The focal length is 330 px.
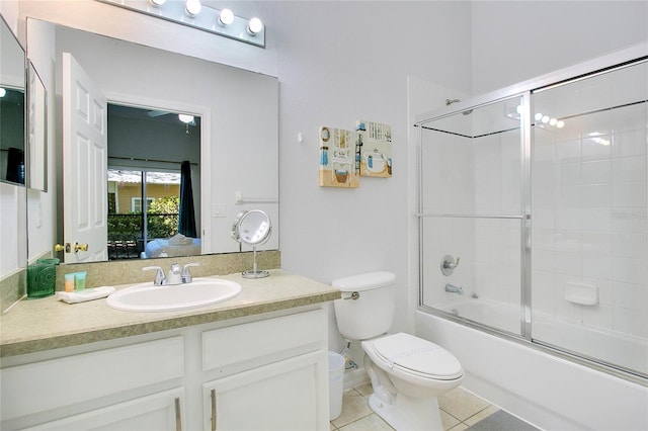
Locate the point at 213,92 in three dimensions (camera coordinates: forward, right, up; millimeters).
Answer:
(1630, -556, 616)

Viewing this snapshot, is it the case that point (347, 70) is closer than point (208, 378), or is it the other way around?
point (208, 378)

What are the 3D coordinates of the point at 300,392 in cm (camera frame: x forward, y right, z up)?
(124, -9, -67)

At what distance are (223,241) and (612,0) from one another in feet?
9.18

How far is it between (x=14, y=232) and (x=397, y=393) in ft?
5.96

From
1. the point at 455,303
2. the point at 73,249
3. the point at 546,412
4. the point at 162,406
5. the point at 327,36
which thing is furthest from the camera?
the point at 455,303

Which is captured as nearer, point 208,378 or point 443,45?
point 208,378

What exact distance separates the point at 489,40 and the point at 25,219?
3.28 meters

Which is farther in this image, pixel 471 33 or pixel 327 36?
pixel 471 33

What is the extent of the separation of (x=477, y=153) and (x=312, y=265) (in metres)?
1.79

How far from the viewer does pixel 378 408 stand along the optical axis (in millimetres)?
1861

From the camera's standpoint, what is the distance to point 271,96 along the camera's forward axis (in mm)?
1776

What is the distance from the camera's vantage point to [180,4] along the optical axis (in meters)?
1.53

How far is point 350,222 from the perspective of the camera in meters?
2.10

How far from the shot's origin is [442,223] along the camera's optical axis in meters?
2.56

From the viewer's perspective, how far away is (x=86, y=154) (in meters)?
1.36

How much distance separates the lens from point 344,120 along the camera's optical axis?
81.5 inches

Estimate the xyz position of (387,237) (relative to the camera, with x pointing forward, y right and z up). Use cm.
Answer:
(228, 44, -15)

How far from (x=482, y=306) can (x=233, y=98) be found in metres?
2.33

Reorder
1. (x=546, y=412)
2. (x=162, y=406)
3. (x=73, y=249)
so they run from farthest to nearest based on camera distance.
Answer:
(x=546, y=412) → (x=73, y=249) → (x=162, y=406)

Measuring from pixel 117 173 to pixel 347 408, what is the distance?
175 centimetres

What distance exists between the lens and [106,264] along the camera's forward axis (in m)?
1.38

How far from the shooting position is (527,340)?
179cm
